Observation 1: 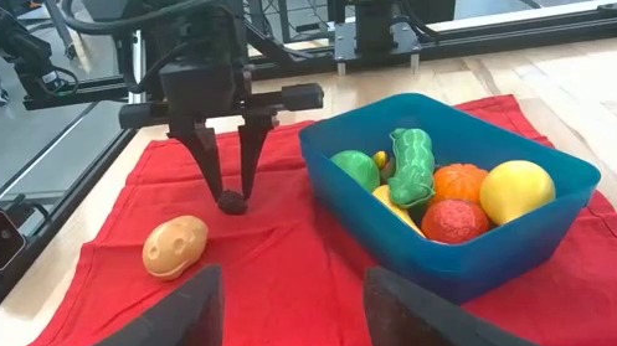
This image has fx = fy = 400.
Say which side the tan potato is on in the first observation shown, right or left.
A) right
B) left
B)
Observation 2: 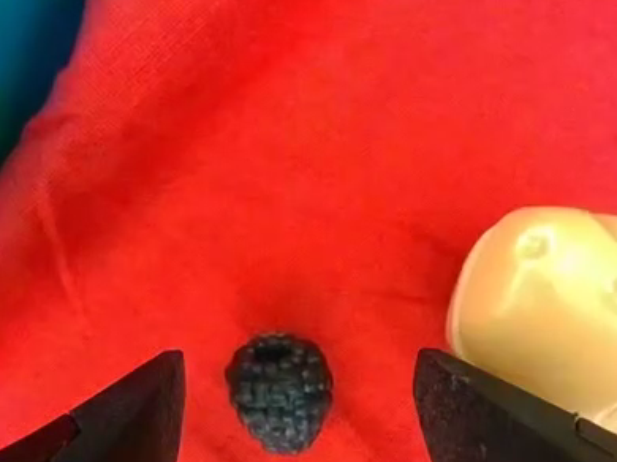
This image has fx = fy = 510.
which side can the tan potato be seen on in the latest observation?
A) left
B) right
B)
